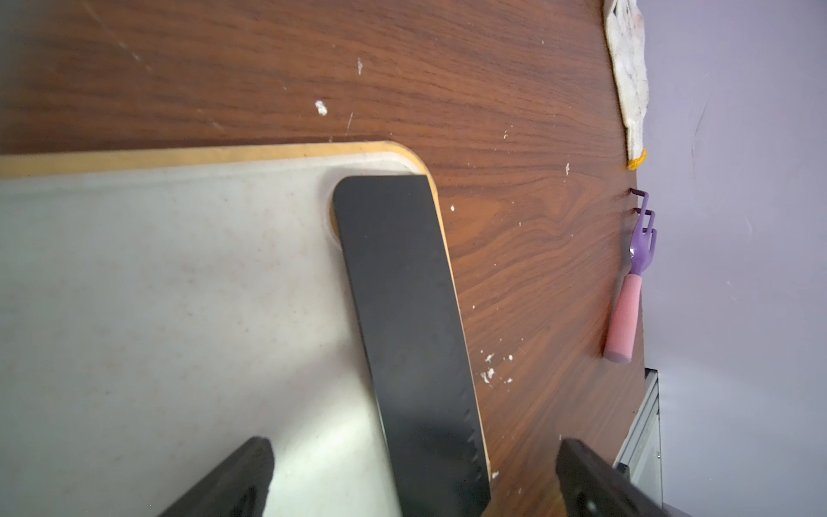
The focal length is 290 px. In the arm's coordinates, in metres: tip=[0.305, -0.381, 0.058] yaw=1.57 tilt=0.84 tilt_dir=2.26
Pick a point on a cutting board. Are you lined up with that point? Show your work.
Cutting board: pixel (179, 290)
Going straight down, the gripper lands at: (361, 403)
Error right in the image ≈ -0.060 m
Error up in the image ≈ 0.046 m
Image right, in the arm's axes = (cos(yaw), sin(yaw)) = (cos(1.57), sin(1.57)) = (0.001, 1.000)
Image up, in the arm's axes = (-sin(yaw), cos(yaw)) = (-1.000, 0.001)
Move = error right · image right + error up · image up = -0.060 · (0.001, 1.000) + 0.046 · (-1.000, 0.001) = (-0.046, -0.060) m
New position = tip + move = (0.305, -0.381) + (-0.046, -0.060) = (0.259, -0.441) m
Length of the move = √((-0.046)² + (-0.060)²) = 0.076 m
Lined up (within 0.02 m)? 0.076 ≥ 0.02, so no
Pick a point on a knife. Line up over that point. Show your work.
Knife: pixel (398, 290)
Going straight down, the gripper lands at: (361, 403)
Error right in the image ≈ 0.018 m
Error up in the image ≈ 0.043 m
Image right, in the arm's axes = (cos(yaw), sin(yaw)) = (cos(1.57), sin(1.57)) = (0.001, 1.000)
Image up, in the arm's axes = (-sin(yaw), cos(yaw)) = (-1.000, 0.001)
Move = error right · image right + error up · image up = 0.018 · (0.001, 1.000) + 0.043 · (-1.000, 0.001) = (-0.043, 0.018) m
New position = tip + move = (0.305, -0.381) + (-0.043, 0.018) = (0.262, -0.363) m
Length of the move = √((-0.043)² + 0.018²) = 0.047 m
Lined up already (within 0.02 m)? 0.047 ≥ 0.02, so no
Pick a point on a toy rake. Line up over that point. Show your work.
Toy rake: pixel (626, 305)
Going straight down, the gripper lands at: (361, 403)
Error right in the image ≈ 0.320 m
Error up in the image ≈ 0.022 m
Image right, in the arm's axes = (cos(yaw), sin(yaw)) = (cos(1.57), sin(1.57)) = (0.001, 1.000)
Image up, in the arm's axes = (-sin(yaw), cos(yaw)) = (-1.000, 0.001)
Move = error right · image right + error up · image up = 0.320 · (0.001, 1.000) + 0.022 · (-1.000, 0.001) = (-0.022, 0.320) m
New position = tip + move = (0.305, -0.381) + (-0.022, 0.320) = (0.283, -0.061) m
Length of the move = √((-0.022)² + 0.320²) = 0.321 m
Lined up already (within 0.02 m)? 0.321 ≥ 0.02, so no
